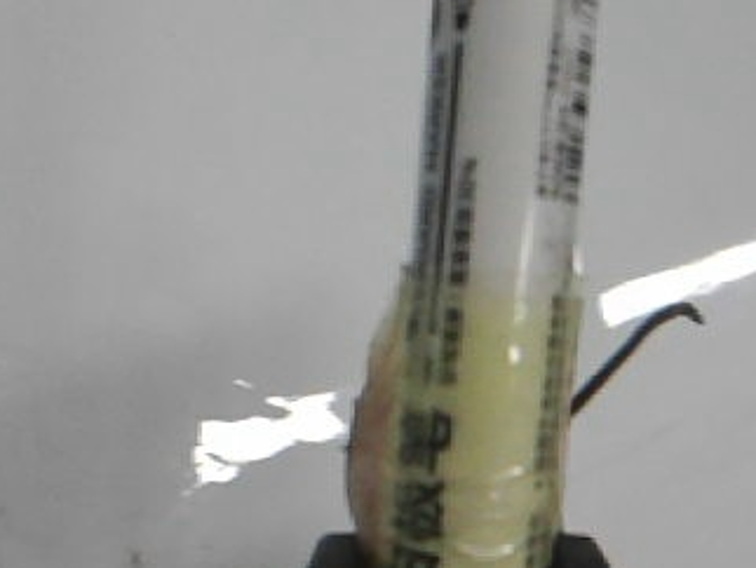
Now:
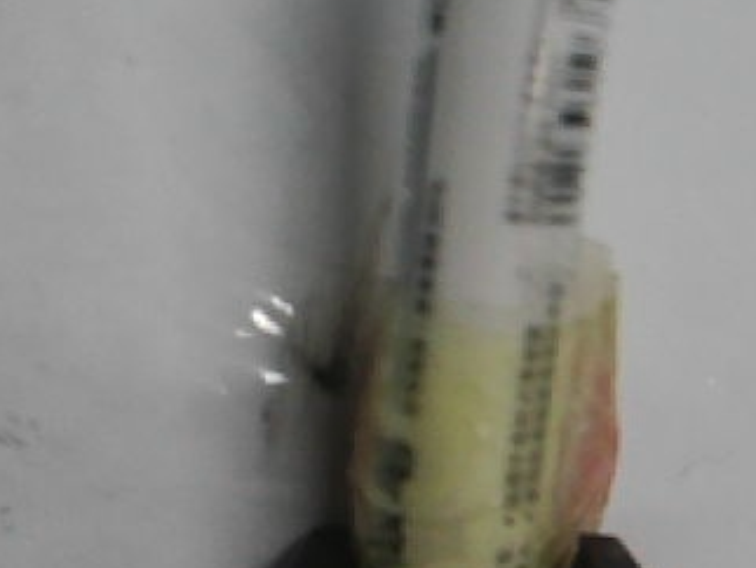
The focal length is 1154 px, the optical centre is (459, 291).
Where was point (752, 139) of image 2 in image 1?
[207, 225]
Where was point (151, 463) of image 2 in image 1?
out of view
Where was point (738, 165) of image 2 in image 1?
[202, 244]
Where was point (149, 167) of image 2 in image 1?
out of view
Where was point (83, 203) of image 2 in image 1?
out of view
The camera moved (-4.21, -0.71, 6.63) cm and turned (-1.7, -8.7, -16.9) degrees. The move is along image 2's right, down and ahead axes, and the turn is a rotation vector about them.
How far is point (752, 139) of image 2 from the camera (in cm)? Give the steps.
Same point in image 1: (207, 225)
Lens distortion: small
With the camera's turn undone = (207, 225) rotated by (1.7, 8.7, 16.9) degrees = (417, 149)
Disparity in x = 417 - 752 = -335 px
Pixels from centre = 417 - 459 = -42 px
Depth = (focal length · move right - pixels from centre · move ahead) / disparity = (1154 · (-4.21) - (-42) · 6.63) / (-335) = (-4858.34 - (-278.46)) / (-335) = -4579.88 / (-335) = 13.7 cm
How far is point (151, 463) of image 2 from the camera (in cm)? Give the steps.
Same point in image 1: out of view, so can't triangulate
Depth ≈ 12.0 cm
